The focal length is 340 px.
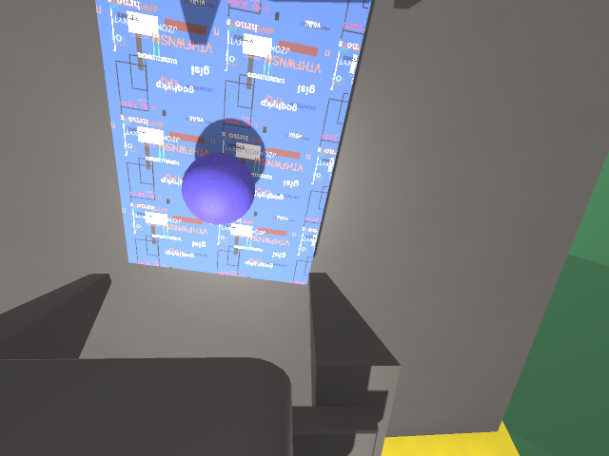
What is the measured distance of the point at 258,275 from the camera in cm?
25.2

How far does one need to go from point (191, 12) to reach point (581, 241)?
1.214 metres

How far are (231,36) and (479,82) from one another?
5.73 inches

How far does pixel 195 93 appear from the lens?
7.25 inches

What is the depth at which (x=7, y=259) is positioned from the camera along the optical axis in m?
0.275

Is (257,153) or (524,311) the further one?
(524,311)

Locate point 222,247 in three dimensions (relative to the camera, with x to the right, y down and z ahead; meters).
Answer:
(-0.057, 0.014, 0.238)

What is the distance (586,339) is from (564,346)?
74 millimetres

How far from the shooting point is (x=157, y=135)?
0.643 feet

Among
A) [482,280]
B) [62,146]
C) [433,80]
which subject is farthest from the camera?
[482,280]

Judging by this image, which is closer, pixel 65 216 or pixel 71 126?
pixel 71 126

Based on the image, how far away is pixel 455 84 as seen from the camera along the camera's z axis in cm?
20.7

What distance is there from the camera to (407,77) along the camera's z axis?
20.5 centimetres

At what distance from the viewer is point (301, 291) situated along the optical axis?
29.5cm

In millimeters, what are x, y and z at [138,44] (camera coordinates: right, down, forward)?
(-83, -92, 172)

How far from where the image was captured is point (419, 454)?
15.94 inches

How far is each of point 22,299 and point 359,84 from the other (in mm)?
328
